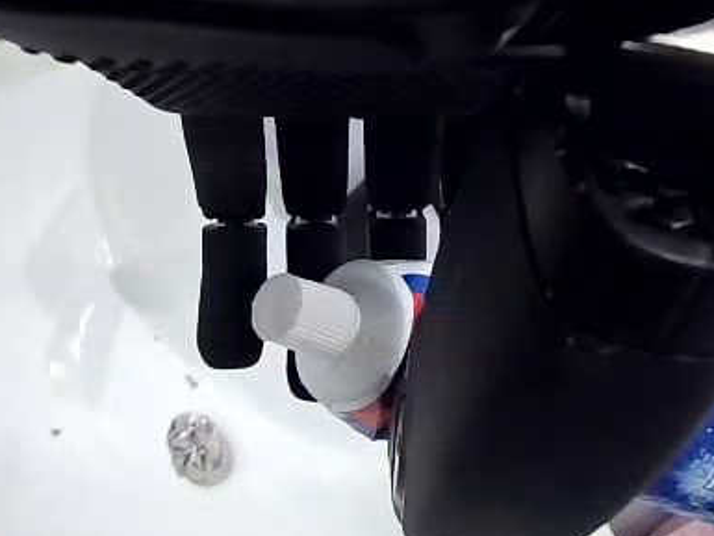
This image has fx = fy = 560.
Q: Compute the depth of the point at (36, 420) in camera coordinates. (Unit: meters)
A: ~0.307m
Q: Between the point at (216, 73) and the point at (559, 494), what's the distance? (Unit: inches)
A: ~2.6in
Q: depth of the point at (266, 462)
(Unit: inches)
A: ~16.7in
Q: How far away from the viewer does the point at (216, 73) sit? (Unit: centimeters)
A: ~7.2cm
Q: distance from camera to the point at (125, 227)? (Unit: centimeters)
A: ~41.4cm
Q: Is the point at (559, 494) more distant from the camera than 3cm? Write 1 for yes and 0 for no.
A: 1
